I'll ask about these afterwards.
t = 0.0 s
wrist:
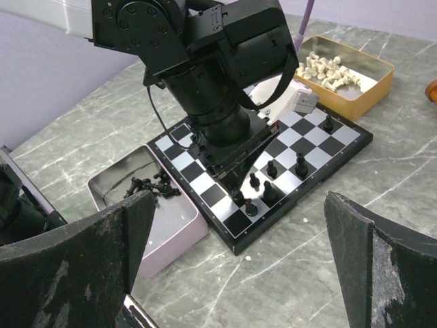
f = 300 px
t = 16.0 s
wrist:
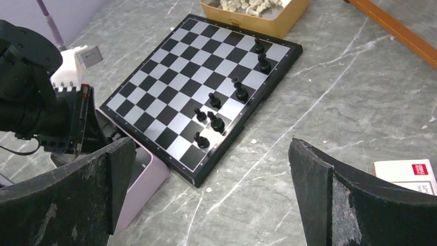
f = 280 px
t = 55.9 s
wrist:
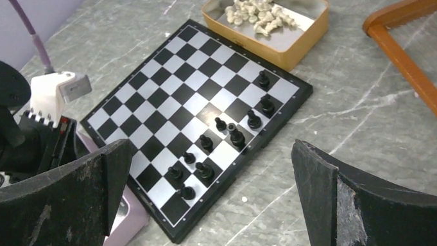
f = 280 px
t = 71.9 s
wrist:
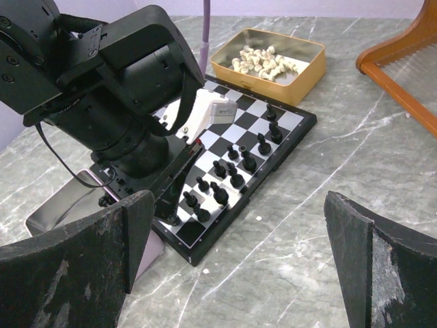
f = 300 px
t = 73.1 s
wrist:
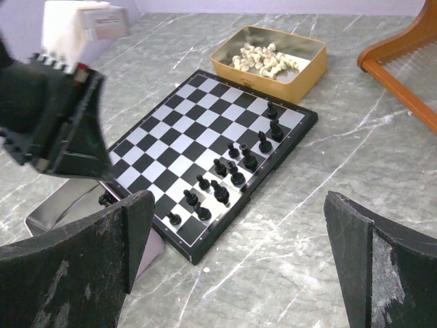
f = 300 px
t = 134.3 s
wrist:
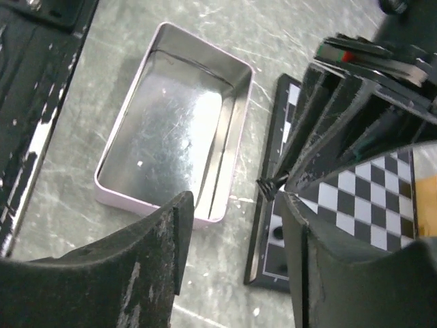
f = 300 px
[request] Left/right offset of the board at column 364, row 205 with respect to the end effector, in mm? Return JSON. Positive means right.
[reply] {"right_mm": 166}
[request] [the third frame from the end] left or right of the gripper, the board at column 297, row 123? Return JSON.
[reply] {"value": "right"}
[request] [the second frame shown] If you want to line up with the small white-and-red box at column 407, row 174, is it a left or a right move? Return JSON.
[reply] {"value": "right"}
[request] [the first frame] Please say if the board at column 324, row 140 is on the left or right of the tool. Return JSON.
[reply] {"value": "right"}
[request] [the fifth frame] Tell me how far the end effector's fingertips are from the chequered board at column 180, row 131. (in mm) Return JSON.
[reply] {"value_mm": 381}
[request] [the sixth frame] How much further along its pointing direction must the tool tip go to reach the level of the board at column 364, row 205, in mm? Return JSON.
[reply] {"value_mm": 140}
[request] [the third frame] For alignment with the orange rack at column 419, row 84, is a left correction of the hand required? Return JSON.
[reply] {"value": false}
